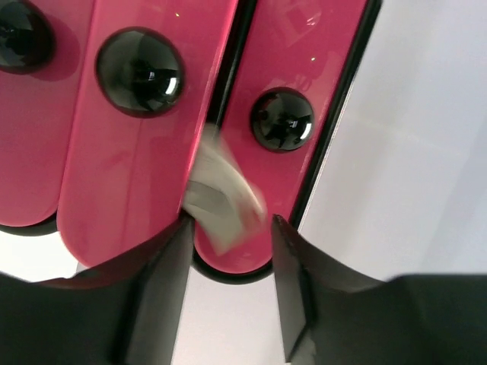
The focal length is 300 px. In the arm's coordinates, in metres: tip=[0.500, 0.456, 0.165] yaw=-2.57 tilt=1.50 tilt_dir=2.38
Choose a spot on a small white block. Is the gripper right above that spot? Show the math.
Small white block: pixel (224, 199)
Spot straight below the gripper: (231, 220)
Gap right in the image ≈ 0.011 m (measured parallel to the ground, though from here the point appears left of the landing spot)
Gap up in the image ≈ -0.001 m
Image right, in the arm's axes = (cos(yaw), sin(yaw)) = (cos(-2.57), sin(-2.57)) = (-0.841, -0.541)
Image up, in the arm's axes = (-sin(yaw), cos(yaw)) = (0.541, -0.841)
Move = gap right × image right + gap up × image up = 0.011 × (-0.841, -0.541) + (-0.001) × (0.541, -0.841) = (-0.010, -0.005) m
Goal = tip + move = (0.500, 0.456) + (-0.010, -0.005) = (0.490, 0.451) m
Distance to move = √((-0.010)² + (-0.005)²) = 0.011 m
Lined up (within 0.02 m)? 0.011 < 0.02, so yes
